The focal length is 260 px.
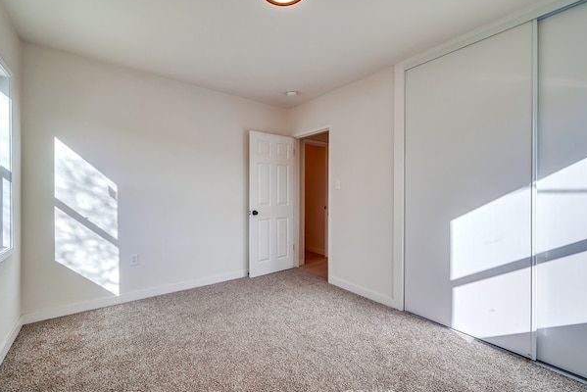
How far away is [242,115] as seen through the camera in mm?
3637

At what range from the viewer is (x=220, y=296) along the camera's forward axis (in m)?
2.94

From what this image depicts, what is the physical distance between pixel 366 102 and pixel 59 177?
3.25 metres

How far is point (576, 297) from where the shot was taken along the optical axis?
1.75m

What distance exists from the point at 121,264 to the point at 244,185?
1.73m

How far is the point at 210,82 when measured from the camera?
3.13 meters

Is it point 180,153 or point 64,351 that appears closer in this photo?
point 64,351

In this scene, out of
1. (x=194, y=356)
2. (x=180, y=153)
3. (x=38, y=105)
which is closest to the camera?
(x=194, y=356)

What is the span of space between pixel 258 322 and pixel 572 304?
2.28 m

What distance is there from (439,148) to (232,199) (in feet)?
8.23

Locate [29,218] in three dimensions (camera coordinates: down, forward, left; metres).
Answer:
(0.20, 2.29, 2.40)

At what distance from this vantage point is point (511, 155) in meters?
2.00

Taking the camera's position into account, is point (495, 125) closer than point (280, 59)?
Yes

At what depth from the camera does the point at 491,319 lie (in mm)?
2099

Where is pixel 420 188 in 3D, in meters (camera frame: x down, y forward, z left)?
(-0.07, 2.53, -1.22)

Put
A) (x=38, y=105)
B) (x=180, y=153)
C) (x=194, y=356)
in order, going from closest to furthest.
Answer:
(x=194, y=356) < (x=38, y=105) < (x=180, y=153)

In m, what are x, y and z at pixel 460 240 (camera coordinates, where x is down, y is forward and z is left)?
(0.38, 2.29, -1.43)

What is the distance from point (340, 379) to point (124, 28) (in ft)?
10.0

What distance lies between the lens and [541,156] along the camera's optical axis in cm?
188

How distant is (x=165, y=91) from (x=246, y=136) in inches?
45.0

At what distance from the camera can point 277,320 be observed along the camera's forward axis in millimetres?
2403

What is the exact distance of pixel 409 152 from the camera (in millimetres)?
2607
